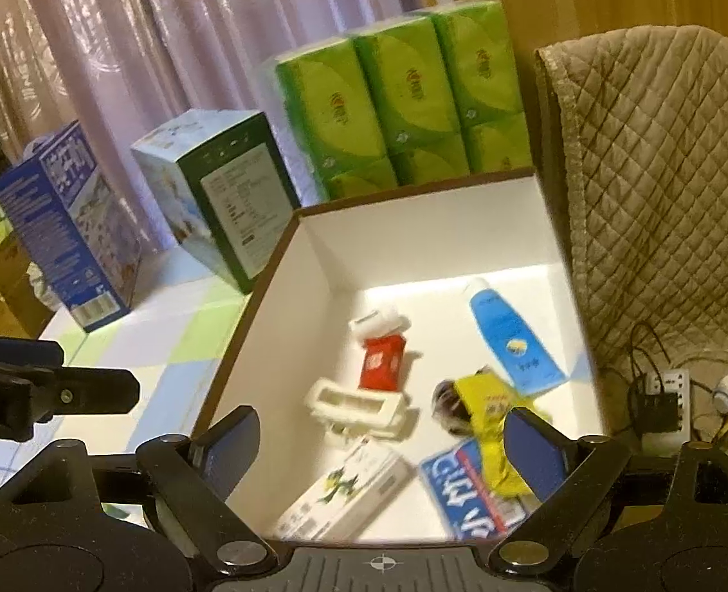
[request] What depth does the camera see the spot at (211, 343) at?
A: 56.1 cm
B: 81.5 cm
[reply] A
[request] What depth does the camera see the spot at (602, 118) at?
A: 52.4 cm
B: 112.1 cm
C: 24.5 cm
D: 239.8 cm
[reply] A
[request] What depth does the camera see the spot at (646, 129) at?
A: 51.5 cm
B: 31.8 cm
[reply] A
[request] What depth does the camera see the spot at (372, 225) at?
A: 48.7 cm
B: 180.1 cm
C: 116.4 cm
D: 75.3 cm
[reply] A
[request] What depth does the camera see the spot at (673, 309) at?
A: 66.4 cm
B: 43.6 cm
[reply] A
[request] What depth does the camera see the spot at (566, 226) at?
A: 127.6 cm
B: 260.4 cm
C: 531.5 cm
D: 62.5 cm
[reply] D
[request] What's the depth to the spot at (350, 362)?
A: 14.3 cm
B: 46.6 cm
C: 25.8 cm
[reply] B
